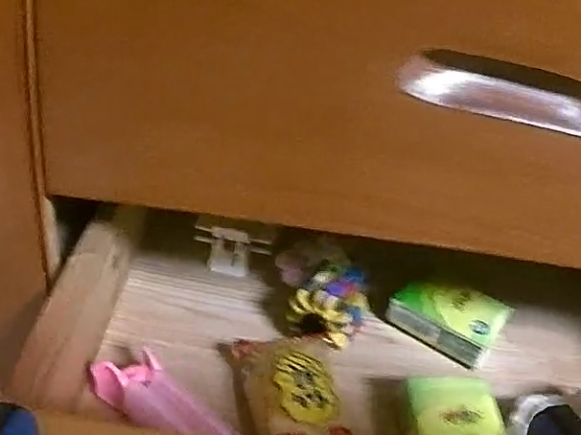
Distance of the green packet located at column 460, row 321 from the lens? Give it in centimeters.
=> 32.8 cm
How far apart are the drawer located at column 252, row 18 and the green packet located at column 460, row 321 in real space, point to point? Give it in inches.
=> 8.4 in
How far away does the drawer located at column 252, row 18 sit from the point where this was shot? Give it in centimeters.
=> 19.4 cm
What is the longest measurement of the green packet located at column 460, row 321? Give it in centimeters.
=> 6.2 cm
